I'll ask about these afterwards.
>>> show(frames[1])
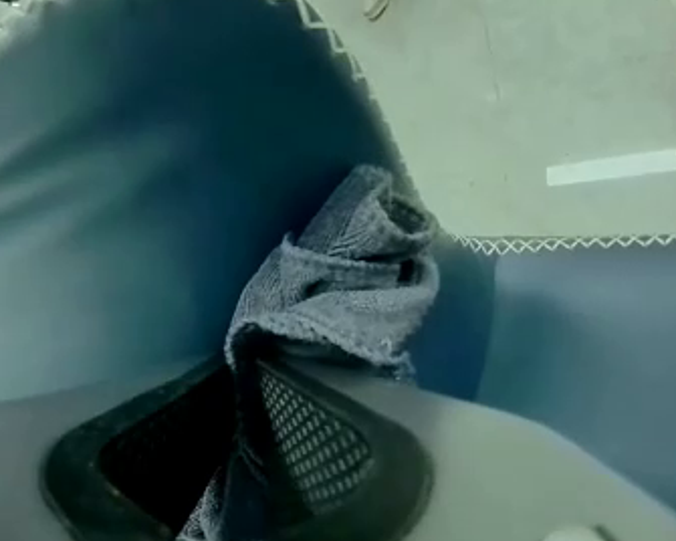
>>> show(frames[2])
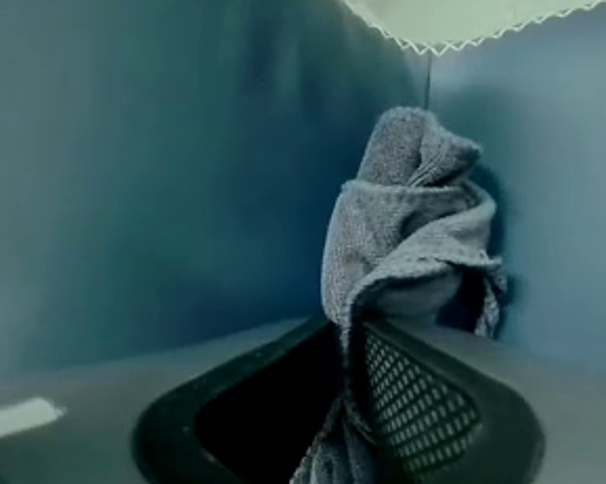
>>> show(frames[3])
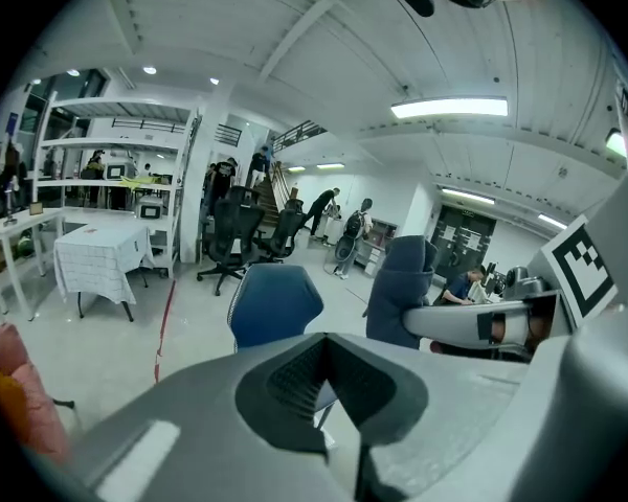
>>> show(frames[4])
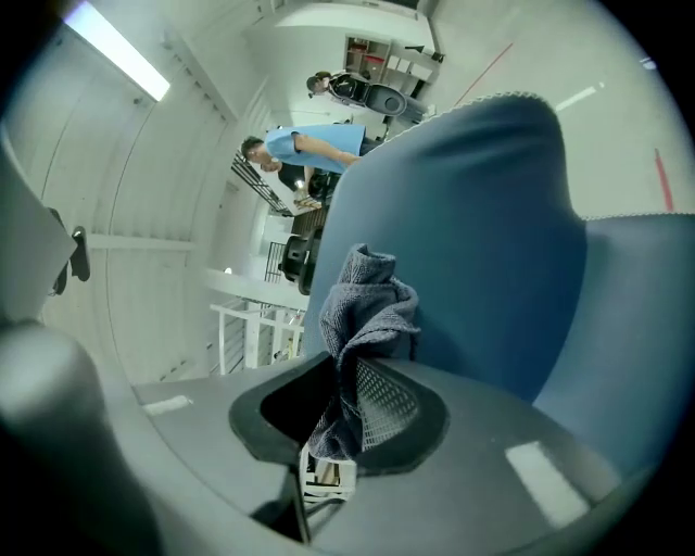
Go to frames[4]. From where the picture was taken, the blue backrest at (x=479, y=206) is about 12.3cm away.
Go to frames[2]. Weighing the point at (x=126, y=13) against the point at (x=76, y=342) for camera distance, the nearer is the point at (x=126, y=13).
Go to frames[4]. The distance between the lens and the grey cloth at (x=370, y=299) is 10.5cm.
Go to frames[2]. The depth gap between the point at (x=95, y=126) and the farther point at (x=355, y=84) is 3.7cm.
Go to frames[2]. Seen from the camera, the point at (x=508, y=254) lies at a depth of 10.9cm.
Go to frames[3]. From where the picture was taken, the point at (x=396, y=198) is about 323.0cm away.
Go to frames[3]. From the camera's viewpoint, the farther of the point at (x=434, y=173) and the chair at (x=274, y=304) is the point at (x=434, y=173).
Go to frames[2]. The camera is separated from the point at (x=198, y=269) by 11.1cm.
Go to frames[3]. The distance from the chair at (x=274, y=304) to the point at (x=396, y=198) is 356.3cm.
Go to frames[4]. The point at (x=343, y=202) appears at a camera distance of 16.3cm.
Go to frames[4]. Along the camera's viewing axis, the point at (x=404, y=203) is 14.3cm out.
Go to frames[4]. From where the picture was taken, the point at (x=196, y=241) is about 186.4cm away.
